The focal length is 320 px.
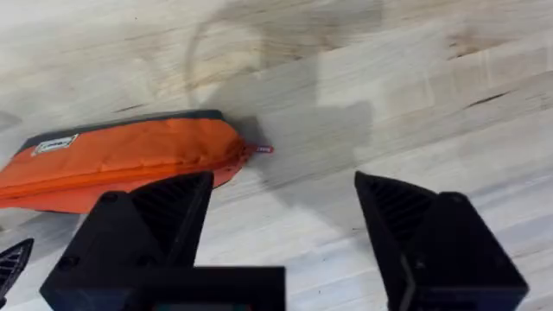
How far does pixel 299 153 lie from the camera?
1.202ft

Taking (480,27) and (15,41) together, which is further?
(480,27)

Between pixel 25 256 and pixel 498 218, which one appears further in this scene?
pixel 498 218

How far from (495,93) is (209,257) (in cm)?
39.4

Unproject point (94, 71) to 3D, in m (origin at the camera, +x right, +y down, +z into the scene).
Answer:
(-0.191, -0.082, 0.325)

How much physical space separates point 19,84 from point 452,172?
0.49 meters

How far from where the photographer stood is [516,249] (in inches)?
16.74

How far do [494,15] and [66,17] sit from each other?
0.45 m

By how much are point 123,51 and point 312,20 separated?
19.8cm

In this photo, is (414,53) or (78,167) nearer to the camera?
(78,167)

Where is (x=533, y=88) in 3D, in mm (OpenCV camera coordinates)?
(300, -74, 374)

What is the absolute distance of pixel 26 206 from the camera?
0.882ft

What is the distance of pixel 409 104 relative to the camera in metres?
0.36

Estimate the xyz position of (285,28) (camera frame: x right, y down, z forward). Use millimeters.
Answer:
(5, -129, 333)

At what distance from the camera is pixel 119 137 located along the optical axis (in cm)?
30.4

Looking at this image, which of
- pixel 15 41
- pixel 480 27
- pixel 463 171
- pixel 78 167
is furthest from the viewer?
pixel 463 171

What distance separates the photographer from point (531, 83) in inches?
14.68

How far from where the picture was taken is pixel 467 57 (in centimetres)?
35.8

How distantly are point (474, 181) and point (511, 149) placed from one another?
0.06 metres

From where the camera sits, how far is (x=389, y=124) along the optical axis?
368mm

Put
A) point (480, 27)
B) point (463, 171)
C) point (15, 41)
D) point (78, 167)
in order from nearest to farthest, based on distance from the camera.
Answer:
point (78, 167), point (15, 41), point (480, 27), point (463, 171)

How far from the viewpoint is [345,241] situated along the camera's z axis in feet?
1.31

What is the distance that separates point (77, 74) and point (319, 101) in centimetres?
25.5
